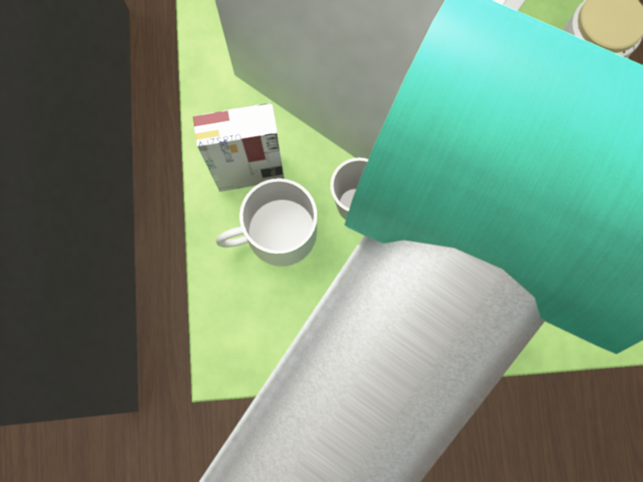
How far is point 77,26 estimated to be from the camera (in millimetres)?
1287

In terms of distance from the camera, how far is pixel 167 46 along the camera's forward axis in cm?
169.6

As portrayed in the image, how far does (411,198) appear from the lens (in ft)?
0.825

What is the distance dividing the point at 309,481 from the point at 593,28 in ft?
2.438

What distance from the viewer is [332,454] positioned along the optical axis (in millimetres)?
282

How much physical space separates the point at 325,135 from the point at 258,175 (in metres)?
0.113

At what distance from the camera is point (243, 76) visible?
933 millimetres

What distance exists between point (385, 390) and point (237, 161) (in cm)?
57.6

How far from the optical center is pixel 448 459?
1493 mm

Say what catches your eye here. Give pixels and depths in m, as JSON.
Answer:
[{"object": "box", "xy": [239, 146], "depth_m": 0.769}]

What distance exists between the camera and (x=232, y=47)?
2.830 feet

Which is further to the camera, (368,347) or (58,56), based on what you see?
(58,56)

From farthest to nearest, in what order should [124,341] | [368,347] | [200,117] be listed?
[124,341] > [200,117] > [368,347]

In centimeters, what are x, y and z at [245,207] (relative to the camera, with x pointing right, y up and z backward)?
(-9.1, 4.0, -83.4)

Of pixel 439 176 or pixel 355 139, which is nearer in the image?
pixel 439 176

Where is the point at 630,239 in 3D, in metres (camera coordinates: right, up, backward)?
(0.104, 0.000, -0.235)

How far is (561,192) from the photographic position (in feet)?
0.774

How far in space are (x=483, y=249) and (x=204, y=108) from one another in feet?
2.441
